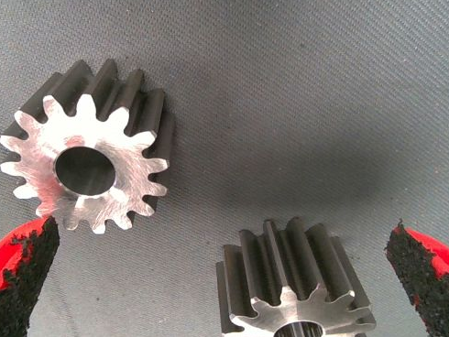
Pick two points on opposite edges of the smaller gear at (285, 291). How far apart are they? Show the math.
True size ≈ 4.4 cm
Edges: (219, 296), (361, 286)
Size in the image = √((361 − 219)² + (296 − 286)²) = 142 px
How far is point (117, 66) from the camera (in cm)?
9.8
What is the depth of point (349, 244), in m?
0.133
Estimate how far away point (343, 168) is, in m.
0.116
